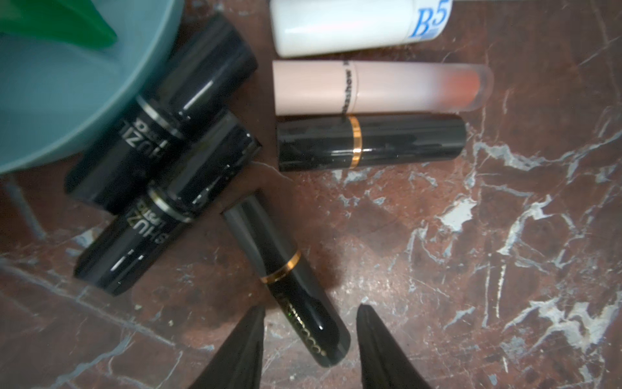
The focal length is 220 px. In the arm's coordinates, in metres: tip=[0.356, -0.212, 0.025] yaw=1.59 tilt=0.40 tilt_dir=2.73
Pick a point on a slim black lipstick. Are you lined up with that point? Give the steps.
Slim black lipstick: at (285, 276)
Going straight down, the gripper lands at: (309, 316)
Offset right in the image ≈ -0.010 m
Offset up in the image ≈ 0.020 m
Image right, in the arm's axes = (cos(yaw), sin(yaw)) = (cos(1.59), sin(1.59)) = (-0.019, 1.000)
Image up, in the arm's axes = (-sin(yaw), cos(yaw)) = (-1.000, -0.019)
Move = offset right × image right + offset up × image up = -0.010 × (-0.019, 1.000) + 0.020 × (-1.000, -0.019) = (-0.020, -0.010) m
New position = tip + move = (0.356, -0.212) + (-0.020, -0.010) = (0.336, -0.222) m
Distance to move = √((-0.020)² + (-0.010)²) = 0.022 m
Lined up (within 0.02 m)? 0.022 ≥ 0.02, so no
